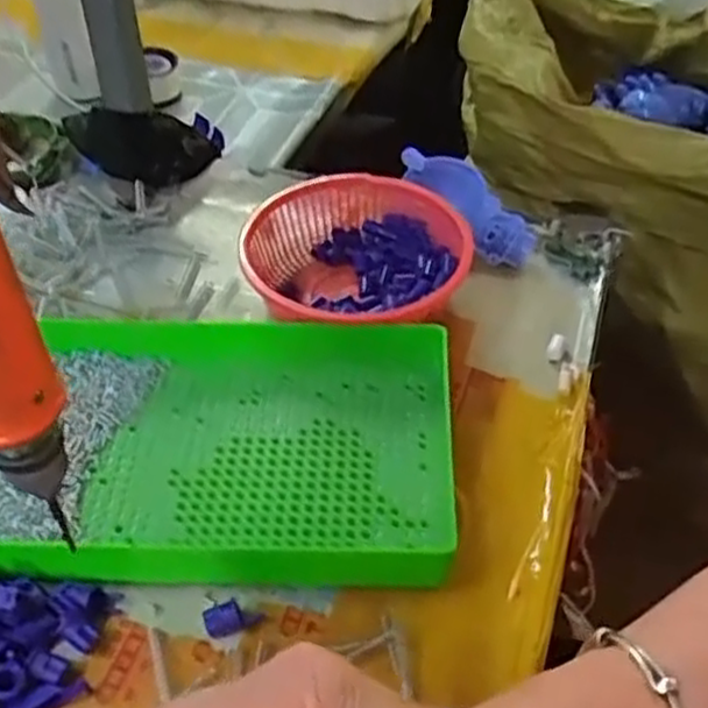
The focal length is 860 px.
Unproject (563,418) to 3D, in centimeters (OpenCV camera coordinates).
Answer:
(11.6, 3.6, 47.7)

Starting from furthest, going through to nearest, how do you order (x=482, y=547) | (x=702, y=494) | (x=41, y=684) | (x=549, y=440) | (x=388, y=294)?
(x=702, y=494) > (x=388, y=294) > (x=549, y=440) > (x=482, y=547) > (x=41, y=684)

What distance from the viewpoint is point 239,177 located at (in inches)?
24.52

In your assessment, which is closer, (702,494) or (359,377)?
(359,377)

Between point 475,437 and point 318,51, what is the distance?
23.56 inches

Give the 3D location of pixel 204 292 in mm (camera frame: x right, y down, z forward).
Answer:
(-94, -38, 546)

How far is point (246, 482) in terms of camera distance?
43.4 centimetres

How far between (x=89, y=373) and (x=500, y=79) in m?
0.400

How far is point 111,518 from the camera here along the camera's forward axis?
41.8cm

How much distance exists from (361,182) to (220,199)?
111mm

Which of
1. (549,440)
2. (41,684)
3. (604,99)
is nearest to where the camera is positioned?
(41,684)

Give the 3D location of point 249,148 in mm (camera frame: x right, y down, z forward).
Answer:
(-98, -194, 818)

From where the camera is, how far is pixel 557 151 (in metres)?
0.645

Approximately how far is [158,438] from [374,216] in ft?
0.699

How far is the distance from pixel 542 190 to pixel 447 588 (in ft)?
1.263

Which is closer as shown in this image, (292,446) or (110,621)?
(110,621)

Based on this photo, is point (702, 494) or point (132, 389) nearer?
point (132, 389)

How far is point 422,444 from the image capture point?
45.1 cm

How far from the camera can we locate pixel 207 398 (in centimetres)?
47.3

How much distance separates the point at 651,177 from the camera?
593 millimetres

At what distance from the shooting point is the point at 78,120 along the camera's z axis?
0.632 metres

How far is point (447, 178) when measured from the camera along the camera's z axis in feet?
1.867

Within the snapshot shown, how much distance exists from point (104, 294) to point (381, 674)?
304 mm
